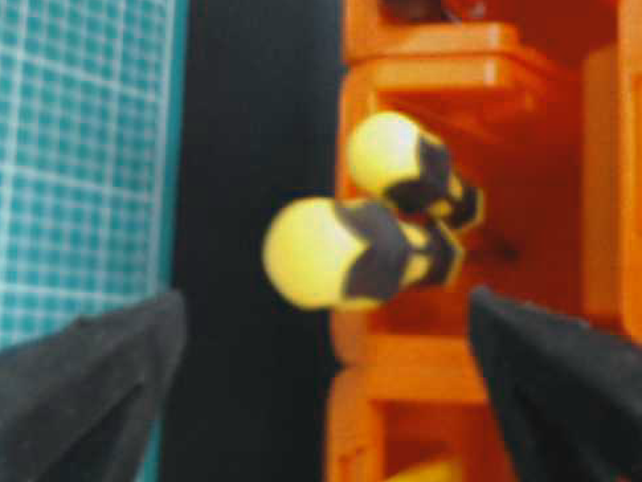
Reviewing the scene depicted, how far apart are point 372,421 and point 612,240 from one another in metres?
0.096

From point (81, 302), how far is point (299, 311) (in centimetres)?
14.4

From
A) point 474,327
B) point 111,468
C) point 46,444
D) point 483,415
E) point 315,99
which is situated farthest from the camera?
point 315,99

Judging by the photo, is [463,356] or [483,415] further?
[483,415]

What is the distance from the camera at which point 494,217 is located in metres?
0.423

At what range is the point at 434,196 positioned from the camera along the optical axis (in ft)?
0.891

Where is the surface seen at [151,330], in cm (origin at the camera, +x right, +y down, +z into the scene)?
(-2.7, 1.4, 13.5)

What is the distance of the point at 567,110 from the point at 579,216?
9.4cm

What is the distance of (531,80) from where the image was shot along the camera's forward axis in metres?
0.303

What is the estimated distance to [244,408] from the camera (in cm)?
44.7

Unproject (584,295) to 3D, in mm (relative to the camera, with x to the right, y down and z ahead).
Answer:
(79, 16, 258)

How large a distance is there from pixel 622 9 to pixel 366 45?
0.086m

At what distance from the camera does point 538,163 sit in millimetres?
389

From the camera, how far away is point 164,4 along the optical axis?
422 mm

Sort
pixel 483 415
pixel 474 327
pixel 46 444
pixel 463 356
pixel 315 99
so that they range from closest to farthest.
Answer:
pixel 46 444 → pixel 474 327 → pixel 463 356 → pixel 483 415 → pixel 315 99

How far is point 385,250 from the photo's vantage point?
23.2 cm

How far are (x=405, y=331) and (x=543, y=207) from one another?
0.133 m

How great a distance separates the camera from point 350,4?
305 mm

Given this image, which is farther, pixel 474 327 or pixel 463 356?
pixel 463 356

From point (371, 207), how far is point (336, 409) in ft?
0.269

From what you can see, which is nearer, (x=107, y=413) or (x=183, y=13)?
(x=107, y=413)

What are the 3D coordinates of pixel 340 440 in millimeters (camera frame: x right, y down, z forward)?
(7, 66, 284)

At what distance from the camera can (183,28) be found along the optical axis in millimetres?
431
